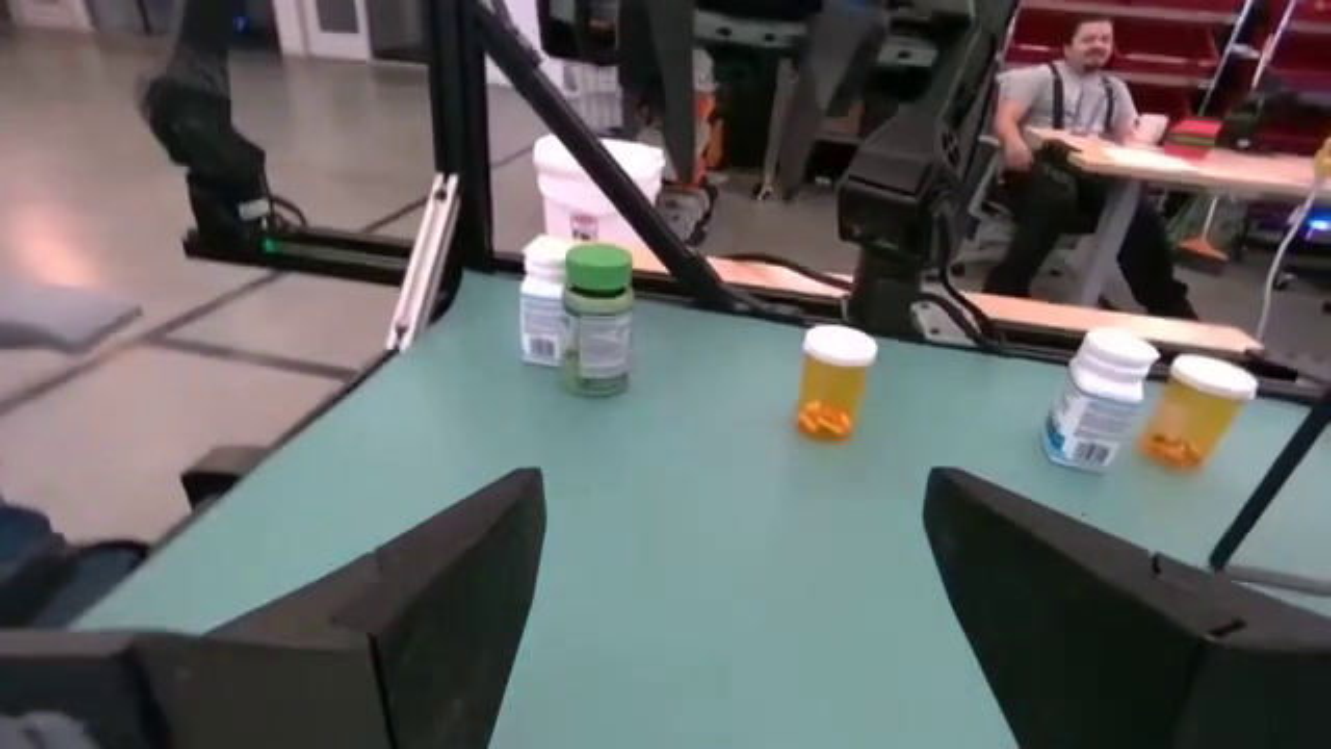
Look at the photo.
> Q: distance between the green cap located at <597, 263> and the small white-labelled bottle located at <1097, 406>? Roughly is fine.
32 cm
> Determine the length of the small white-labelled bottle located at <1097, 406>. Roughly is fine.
9 cm
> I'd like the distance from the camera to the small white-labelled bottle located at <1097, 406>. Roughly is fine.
41 cm
